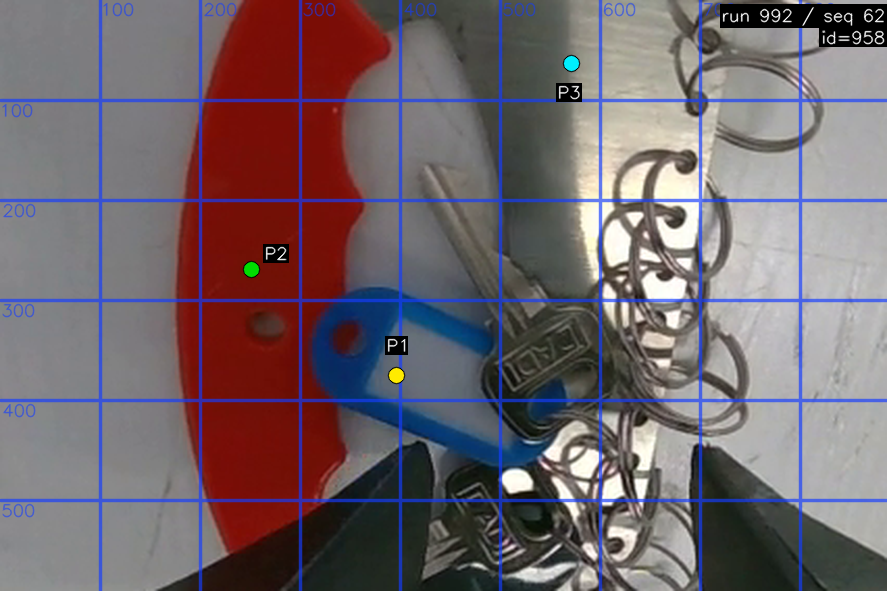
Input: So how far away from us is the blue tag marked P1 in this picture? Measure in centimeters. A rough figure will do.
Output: That's 14 cm.
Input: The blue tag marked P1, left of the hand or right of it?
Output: It's left for the blue tag marked P1.
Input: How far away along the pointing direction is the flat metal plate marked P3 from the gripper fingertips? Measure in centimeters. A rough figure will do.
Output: About 4 cm.
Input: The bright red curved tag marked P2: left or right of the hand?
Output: Left, I think.
